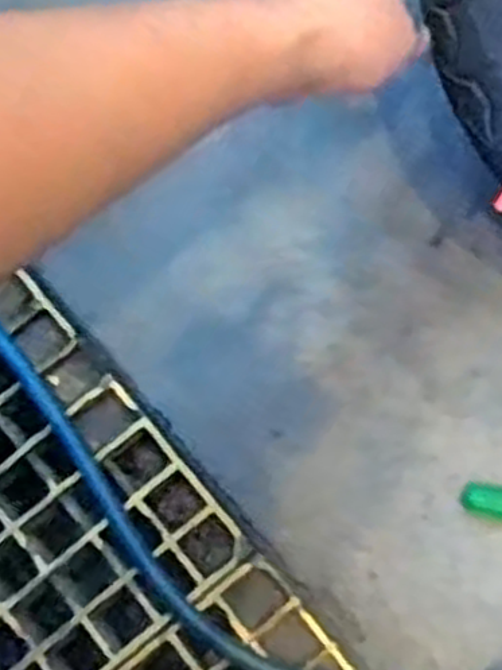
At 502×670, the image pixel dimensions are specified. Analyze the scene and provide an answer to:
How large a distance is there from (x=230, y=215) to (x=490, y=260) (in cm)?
18.8

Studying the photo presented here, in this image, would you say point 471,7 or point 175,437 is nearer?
point 471,7

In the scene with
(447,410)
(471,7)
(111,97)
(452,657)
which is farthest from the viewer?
(447,410)

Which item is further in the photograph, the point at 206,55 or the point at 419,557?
the point at 419,557

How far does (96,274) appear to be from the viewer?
2.320ft

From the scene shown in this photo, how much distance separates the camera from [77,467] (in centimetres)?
65.1

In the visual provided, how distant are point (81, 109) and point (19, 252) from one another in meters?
0.06

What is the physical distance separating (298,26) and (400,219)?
293 millimetres

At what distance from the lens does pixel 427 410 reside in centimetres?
66.8

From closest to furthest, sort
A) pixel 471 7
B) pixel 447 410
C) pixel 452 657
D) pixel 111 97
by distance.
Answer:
pixel 111 97 < pixel 471 7 < pixel 452 657 < pixel 447 410

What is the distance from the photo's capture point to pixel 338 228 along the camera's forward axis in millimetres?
695

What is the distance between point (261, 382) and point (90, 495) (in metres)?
0.14

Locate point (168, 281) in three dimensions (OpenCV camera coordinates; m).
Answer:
(-0.058, -0.038, 0.704)

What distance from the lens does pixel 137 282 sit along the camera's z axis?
0.70 meters

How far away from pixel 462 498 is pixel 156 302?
0.831ft

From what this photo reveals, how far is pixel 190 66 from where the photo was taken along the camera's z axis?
373 mm

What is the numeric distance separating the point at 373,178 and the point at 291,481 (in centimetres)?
22.4

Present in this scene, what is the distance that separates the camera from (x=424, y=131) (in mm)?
708

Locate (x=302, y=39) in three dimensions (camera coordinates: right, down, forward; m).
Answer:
(0.022, -0.121, 0.415)

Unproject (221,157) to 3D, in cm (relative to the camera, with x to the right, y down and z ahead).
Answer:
(-2.1, -12.8, 72.3)

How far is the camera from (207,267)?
704 mm

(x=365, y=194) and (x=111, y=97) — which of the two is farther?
(x=365, y=194)

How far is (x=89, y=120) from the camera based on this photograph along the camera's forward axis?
34.4cm
